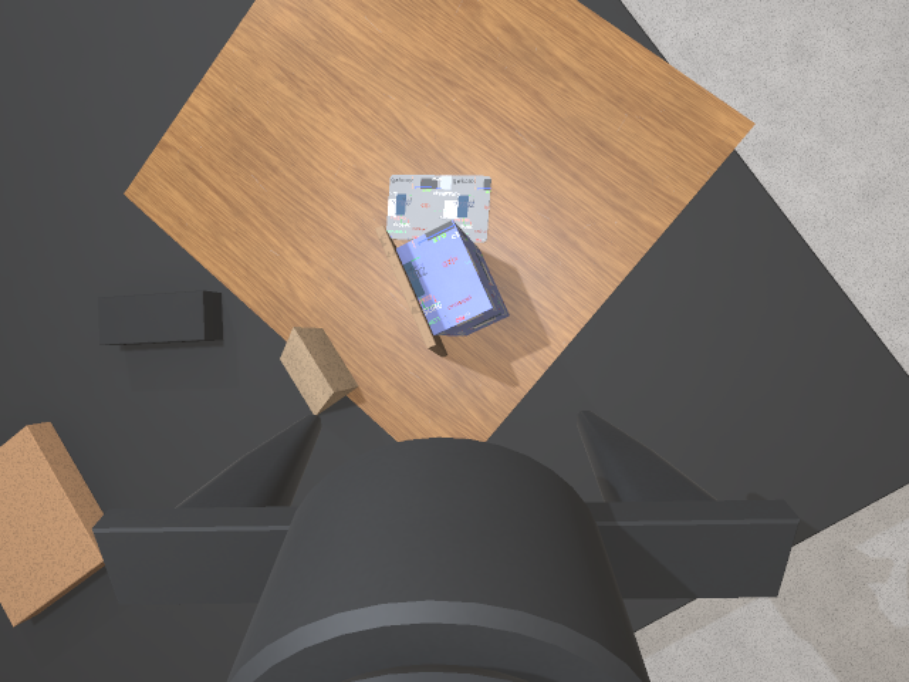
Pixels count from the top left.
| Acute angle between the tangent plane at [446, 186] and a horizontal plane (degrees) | 0 |
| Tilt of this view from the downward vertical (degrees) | 11 |
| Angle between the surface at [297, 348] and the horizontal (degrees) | 46 |
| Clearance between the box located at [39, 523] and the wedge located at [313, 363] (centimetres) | 23.4 |
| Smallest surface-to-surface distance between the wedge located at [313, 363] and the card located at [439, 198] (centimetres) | 9.6 |
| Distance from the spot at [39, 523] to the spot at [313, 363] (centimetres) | 32.3 |
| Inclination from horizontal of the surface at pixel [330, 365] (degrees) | 90 |
